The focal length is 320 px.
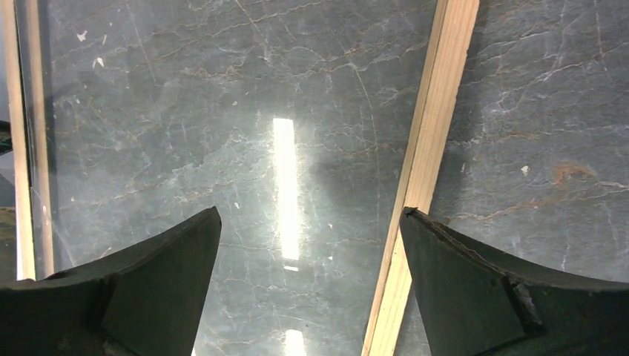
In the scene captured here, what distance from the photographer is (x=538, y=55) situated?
17.1 cm

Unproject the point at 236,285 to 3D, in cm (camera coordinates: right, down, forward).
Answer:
(-6.1, 8.5, 25.6)

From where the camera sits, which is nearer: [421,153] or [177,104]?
[421,153]

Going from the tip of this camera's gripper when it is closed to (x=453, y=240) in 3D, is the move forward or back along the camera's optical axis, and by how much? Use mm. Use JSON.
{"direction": "back", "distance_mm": 49}

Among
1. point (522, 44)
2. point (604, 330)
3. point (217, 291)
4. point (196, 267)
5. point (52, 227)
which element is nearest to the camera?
point (604, 330)

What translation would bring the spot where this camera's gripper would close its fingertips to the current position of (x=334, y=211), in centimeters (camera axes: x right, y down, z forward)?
(1.7, 0.6, 7.1)

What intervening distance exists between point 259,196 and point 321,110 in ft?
0.252

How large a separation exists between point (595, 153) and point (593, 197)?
24 millimetres

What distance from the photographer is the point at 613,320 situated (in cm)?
4.8

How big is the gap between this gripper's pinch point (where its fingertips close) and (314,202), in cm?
7.4

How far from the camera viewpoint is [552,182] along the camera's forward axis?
18.1 centimetres

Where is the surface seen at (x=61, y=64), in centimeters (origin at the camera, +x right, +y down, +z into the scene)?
(-20.8, -9.5, 26.3)

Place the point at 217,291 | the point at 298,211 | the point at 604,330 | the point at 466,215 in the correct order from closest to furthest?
1. the point at 604,330
2. the point at 466,215
3. the point at 298,211
4. the point at 217,291

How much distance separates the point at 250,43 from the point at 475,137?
0.155 metres

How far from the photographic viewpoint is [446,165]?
0.195 metres

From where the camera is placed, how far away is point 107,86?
254mm

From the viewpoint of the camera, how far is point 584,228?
0.593 feet

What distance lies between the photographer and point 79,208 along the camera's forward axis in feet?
0.947

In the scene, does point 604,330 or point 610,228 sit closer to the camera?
point 604,330

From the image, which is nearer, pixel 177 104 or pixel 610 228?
pixel 610 228

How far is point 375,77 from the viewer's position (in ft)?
0.645

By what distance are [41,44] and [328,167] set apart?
0.861ft

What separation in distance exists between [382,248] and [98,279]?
0.579 ft

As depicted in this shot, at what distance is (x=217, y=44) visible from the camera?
221mm

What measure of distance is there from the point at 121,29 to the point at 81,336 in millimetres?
251

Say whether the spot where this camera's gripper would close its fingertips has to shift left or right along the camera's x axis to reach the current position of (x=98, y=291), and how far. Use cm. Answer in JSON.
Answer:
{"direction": "left", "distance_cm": 4.3}

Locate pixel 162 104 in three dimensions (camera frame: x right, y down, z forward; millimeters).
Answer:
(-115, -57, 243)
